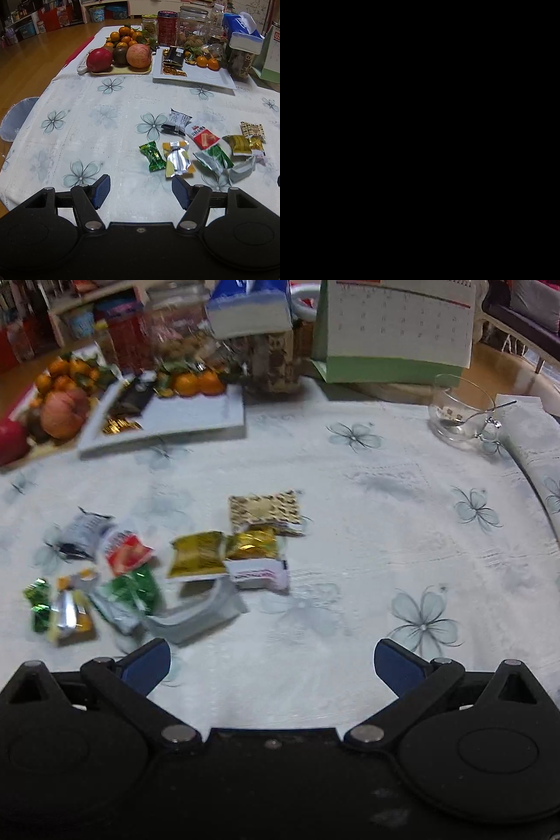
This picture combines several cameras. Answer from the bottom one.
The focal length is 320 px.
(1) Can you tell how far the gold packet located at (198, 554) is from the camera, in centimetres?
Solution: 27.5 cm
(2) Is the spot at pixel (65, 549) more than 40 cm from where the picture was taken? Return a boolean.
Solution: false
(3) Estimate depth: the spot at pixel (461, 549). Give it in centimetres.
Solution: 31.0 cm
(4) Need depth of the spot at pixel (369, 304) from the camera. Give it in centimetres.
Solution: 32.1 cm
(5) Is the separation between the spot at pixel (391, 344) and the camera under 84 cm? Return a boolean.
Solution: true
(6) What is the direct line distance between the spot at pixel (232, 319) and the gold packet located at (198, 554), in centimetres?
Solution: 28.7 cm
